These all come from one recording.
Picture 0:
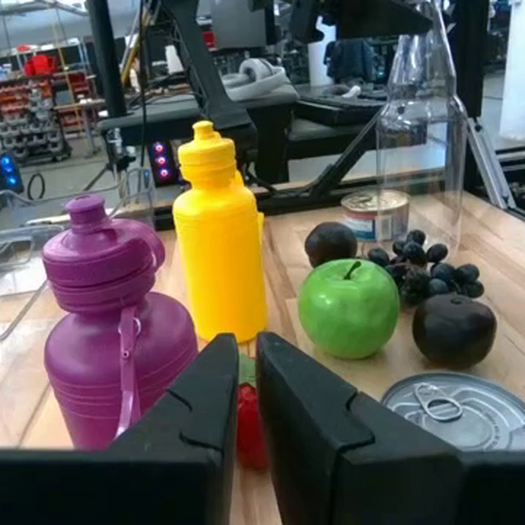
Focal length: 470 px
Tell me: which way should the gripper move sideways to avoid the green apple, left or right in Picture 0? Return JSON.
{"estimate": "left"}
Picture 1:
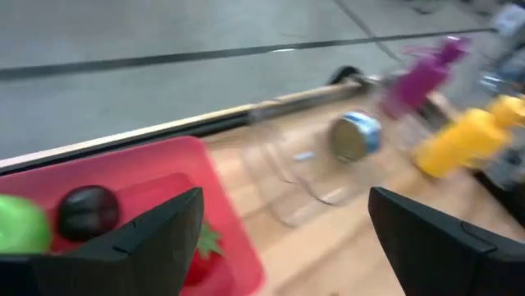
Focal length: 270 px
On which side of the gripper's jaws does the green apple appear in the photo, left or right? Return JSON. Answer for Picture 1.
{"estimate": "left"}
